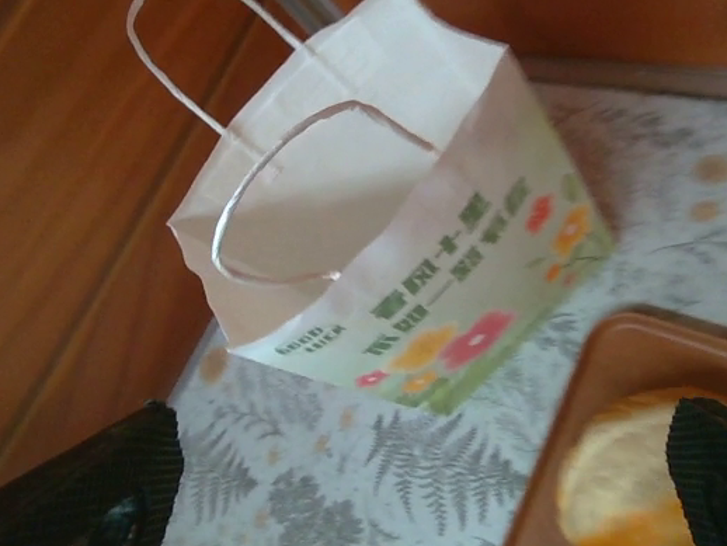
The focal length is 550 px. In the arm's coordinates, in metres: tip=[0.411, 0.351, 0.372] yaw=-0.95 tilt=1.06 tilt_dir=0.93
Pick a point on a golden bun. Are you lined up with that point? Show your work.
Golden bun: at (637, 496)
Where the gripper would land if it went straight down: (665, 512)
Gap right in the picture ≈ -0.014 m
Gap up in the picture ≈ 0.010 m
Picture right, in the arm's axes = (cos(yaw), sin(yaw)) = (cos(-0.95), sin(-0.95)) = (0.582, -0.813)
Picture up, in the arm's axes = (-sin(yaw), cos(yaw)) = (0.813, 0.582)
Move = gap right * picture right + gap up * picture up = -0.014 * (0.582, -0.813) + 0.010 * (0.813, 0.582) = (0.000, 0.017) m
Target = tip + move = (0.411, 0.351) + (0.000, 0.017) = (0.411, 0.368) m
Distance to move = sqrt(0.000^2 + 0.017^2) = 0.017 m
Lined up (within 0.02 m)? 0.017 < 0.02, so yes
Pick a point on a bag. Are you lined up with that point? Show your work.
Bag: at (385, 185)
Where the gripper would land if it went straight down: (665, 512)
Gap right in the picture ≈ -0.132 m
Gap up in the picture ≈ 0.219 m
Picture right, in the arm's axes = (cos(yaw), sin(yaw)) = (cos(-0.95), sin(-0.95)) = (0.582, -0.813)
Picture up, in the arm's axes = (-sin(yaw), cos(yaw)) = (0.813, 0.582)
Move = gap right * picture right + gap up * picture up = -0.132 * (0.582, -0.813) + 0.219 * (0.813, 0.582) = (0.101, 0.235) m
Target = tip + move = (0.411, 0.351) + (0.101, 0.235) = (0.512, 0.586) m
Distance to move = sqrt(0.101^2 + 0.235^2) = 0.256 m
Lined up (within 0.02 m)? 0.256 >= 0.02, so no
